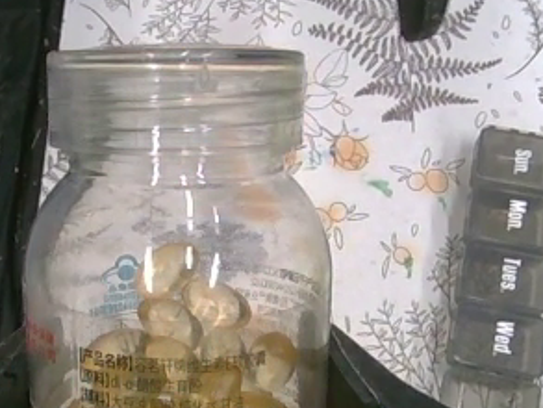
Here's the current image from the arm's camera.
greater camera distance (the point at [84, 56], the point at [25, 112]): The point at [25, 112].
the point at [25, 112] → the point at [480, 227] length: 23 centimetres.
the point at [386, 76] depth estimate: 39 centimetres.
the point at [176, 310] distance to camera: 10 centimetres.
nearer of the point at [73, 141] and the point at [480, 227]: The point at [73, 141].
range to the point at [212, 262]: 10 centimetres.
